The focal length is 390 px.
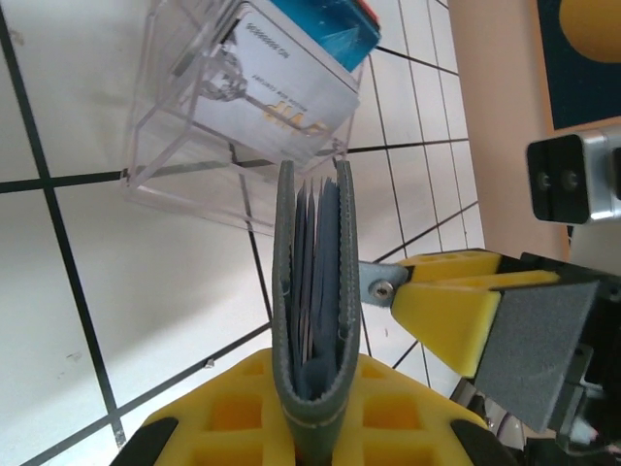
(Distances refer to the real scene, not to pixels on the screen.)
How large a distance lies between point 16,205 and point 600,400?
231 millimetres

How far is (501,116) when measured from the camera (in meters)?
0.623

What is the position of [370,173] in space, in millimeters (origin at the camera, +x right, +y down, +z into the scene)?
(56, -57, 352)

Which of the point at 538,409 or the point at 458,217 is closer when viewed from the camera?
the point at 538,409

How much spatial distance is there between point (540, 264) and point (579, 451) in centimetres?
7.8

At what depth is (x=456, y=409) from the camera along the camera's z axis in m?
0.065

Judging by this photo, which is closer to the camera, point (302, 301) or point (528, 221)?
point (302, 301)

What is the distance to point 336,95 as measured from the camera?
0.678ft

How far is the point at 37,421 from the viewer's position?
0.141 metres

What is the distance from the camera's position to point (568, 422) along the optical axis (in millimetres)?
142

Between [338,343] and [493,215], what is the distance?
67.1 centimetres

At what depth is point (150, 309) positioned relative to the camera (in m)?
0.179

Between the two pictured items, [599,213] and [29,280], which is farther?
[599,213]

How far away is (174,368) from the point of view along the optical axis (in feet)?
0.609

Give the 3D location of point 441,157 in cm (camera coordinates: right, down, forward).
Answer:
(17.3, -10.1, 50.0)

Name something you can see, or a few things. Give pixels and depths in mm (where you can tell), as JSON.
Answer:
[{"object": "clear transparent plastic box", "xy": [165, 136]}, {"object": "bright blue card", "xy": [325, 24], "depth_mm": 193}, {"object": "credit cards", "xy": [286, 97], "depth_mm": 194}]

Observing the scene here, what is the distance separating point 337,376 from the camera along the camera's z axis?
2.52 inches

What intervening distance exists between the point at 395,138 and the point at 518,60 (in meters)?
0.352
